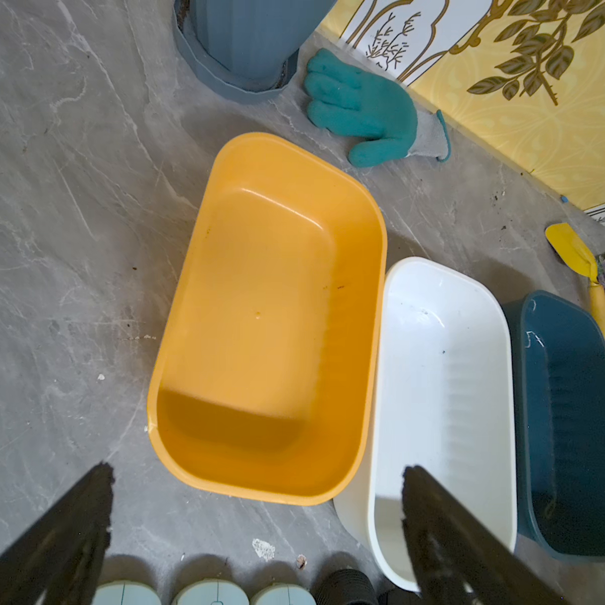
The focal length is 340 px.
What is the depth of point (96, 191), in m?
0.273
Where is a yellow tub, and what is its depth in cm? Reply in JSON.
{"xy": [261, 387], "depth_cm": 29.3}
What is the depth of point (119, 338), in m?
0.259
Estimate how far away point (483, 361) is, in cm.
35.0
